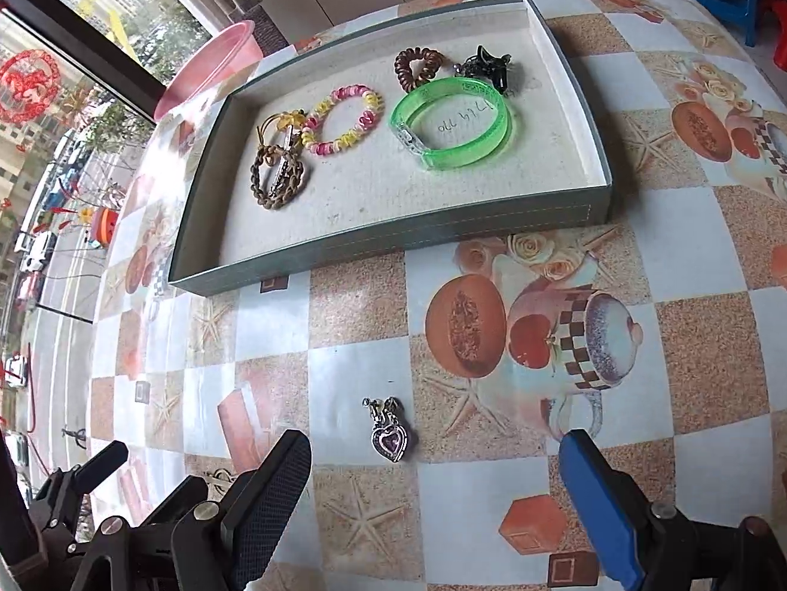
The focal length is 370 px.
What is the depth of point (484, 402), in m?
0.17
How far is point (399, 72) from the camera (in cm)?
22.1
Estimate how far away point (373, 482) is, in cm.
18.2
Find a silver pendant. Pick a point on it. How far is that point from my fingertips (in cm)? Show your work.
Where the fingertips would meet: pixel (436, 439), depth ≈ 12.9 cm
Silver pendant: pixel (391, 432), depth ≈ 18.0 cm
Forward = object depth - fingertip depth = 18.0 - 12.9 = 5.1 cm
Right of the fingertips ≈ -2.2 cm
Down from the fingertips ≈ 1.1 cm
Distance = √(forward² + right² + down²) = √(5.1² + (-2.2)² + 1.1²) = 5.7 cm
